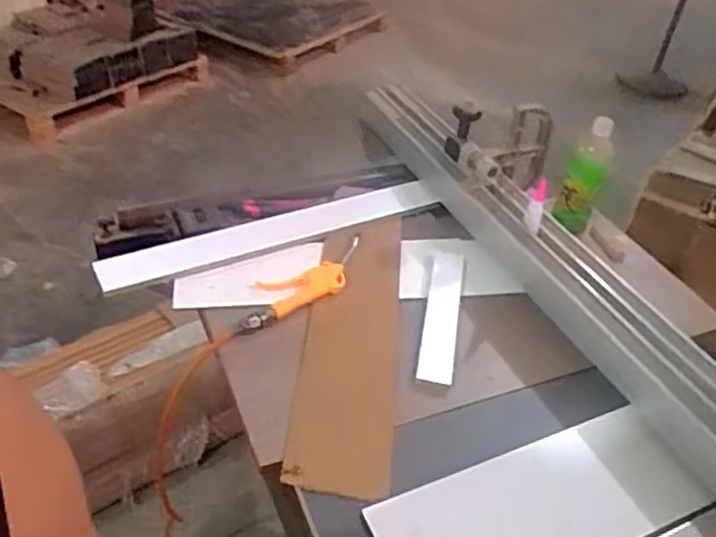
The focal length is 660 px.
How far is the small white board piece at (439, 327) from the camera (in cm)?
98.8
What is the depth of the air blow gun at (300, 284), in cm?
99.7
